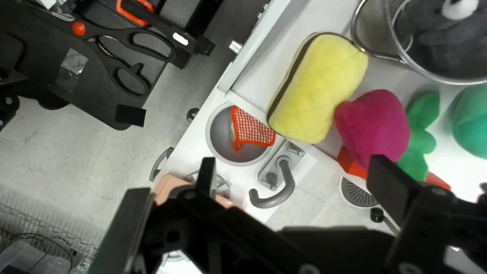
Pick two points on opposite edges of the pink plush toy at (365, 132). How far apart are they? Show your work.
True span ≈ 4.9 cm
Edge pixels: (343, 141), (406, 117)
Apparent span = √((406 - 343)² + (141 - 117)²) = 67 px
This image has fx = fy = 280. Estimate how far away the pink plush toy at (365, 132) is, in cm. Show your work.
Distance = focal length · true span / apparent span = 280 · 4.9 / 67 = 20.5 cm
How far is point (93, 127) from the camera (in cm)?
114.9
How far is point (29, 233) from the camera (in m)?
1.264
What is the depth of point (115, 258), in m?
0.078
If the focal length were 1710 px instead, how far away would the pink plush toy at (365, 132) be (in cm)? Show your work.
Distance = focal length · true span / apparent span = 1710 · 4.9 / 67 = 125.1 cm
